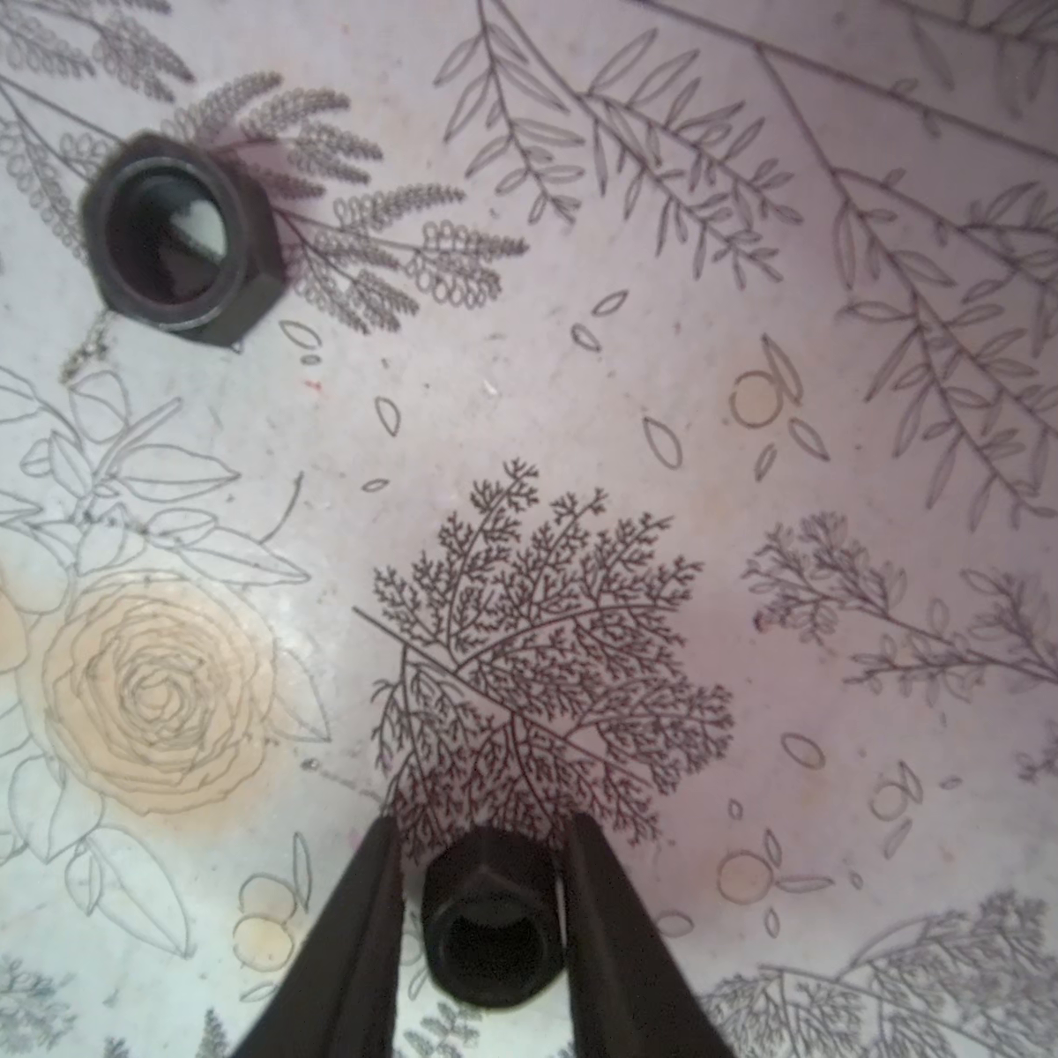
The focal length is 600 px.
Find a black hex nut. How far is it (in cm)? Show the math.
Location: (493, 924)
Edge pixels: (421, 925), (556, 912)
Span in pixels = √((556 - 421)² + (925 - 912)²) = 136 px
Real span ≈ 2.0 cm
Distance = focal length · real span / span in pixels = 600 · 2.0 / 136 = 8.8 cm
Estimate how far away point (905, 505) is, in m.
0.09
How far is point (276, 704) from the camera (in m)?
0.09
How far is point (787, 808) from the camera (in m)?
0.10
